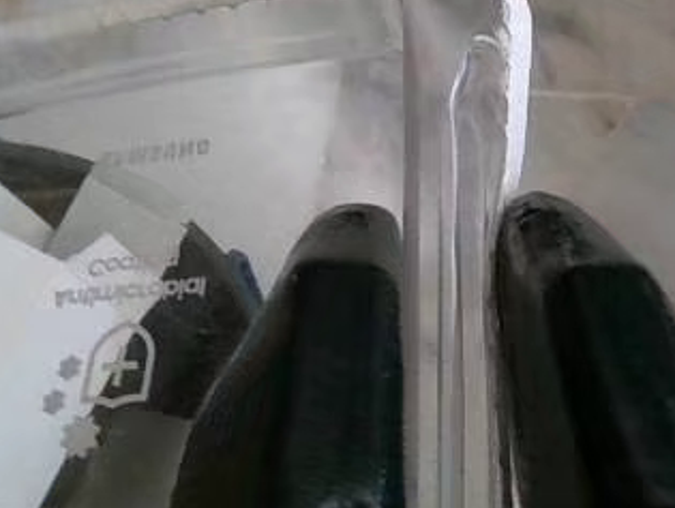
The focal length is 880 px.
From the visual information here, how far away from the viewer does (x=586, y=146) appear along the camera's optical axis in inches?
34.20

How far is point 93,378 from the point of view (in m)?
0.131

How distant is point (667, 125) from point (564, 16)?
16.0 cm

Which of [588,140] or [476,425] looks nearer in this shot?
[476,425]

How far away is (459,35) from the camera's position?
10.9 centimetres

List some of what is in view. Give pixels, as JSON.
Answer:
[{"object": "clear plastic package", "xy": [144, 161]}]

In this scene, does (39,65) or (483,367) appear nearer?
(483,367)

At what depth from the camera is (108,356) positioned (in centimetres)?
13.2

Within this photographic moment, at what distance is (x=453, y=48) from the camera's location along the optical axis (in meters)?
0.108

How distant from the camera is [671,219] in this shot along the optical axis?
2.868 ft

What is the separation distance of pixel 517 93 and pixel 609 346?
5.3cm

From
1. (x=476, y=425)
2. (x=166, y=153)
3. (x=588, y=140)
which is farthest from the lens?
(x=588, y=140)

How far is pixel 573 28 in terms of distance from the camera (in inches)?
35.69

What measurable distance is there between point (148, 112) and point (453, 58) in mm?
60

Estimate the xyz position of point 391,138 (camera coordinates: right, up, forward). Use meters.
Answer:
(0.008, 0.017, 0.123)

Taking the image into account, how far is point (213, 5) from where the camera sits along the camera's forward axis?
0.156m

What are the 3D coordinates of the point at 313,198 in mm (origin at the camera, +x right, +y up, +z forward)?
(-3, 8, 128)

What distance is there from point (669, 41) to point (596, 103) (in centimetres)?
14.2
